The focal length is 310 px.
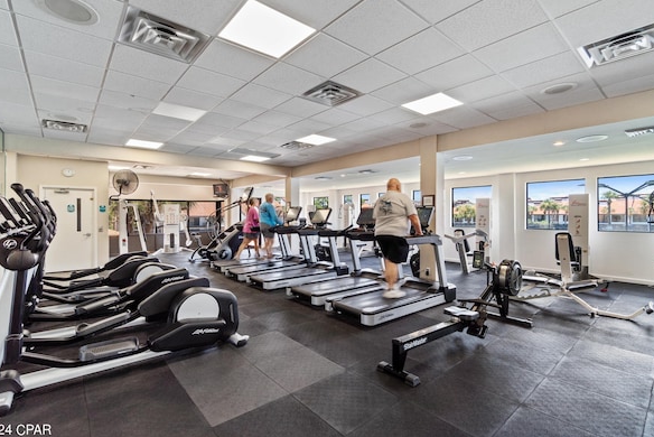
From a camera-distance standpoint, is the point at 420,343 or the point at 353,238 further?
the point at 353,238

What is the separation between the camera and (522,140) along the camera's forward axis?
4.99 meters

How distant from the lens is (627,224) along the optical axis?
6.32 metres

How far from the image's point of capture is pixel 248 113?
477cm

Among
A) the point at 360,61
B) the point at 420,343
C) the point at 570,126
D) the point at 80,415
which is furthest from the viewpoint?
the point at 570,126

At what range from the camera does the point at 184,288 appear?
2.97 m

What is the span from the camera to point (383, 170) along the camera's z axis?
348 inches

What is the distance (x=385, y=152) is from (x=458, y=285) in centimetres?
318

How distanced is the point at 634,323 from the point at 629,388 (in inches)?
79.7

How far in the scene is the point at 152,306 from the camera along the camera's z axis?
9.54ft

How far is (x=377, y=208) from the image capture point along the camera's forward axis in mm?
4410

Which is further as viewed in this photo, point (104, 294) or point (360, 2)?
point (104, 294)

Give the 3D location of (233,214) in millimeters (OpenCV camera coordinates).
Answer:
(-4314, -194, 14314)

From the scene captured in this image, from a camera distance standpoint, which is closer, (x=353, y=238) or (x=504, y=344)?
(x=504, y=344)

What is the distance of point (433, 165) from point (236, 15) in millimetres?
4492

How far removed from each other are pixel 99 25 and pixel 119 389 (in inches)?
114

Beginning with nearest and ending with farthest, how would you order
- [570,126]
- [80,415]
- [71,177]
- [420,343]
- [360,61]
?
[80,415] < [420,343] < [360,61] < [570,126] < [71,177]

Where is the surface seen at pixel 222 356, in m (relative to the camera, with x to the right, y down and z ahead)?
(-0.96, 1.27, 2.88)

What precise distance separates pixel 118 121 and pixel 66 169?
301cm

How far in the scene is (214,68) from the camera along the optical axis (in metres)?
3.30

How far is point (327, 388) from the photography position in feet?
7.72

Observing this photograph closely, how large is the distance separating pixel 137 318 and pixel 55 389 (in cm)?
90

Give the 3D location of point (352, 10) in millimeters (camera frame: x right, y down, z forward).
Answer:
(195, -1602, 2347)
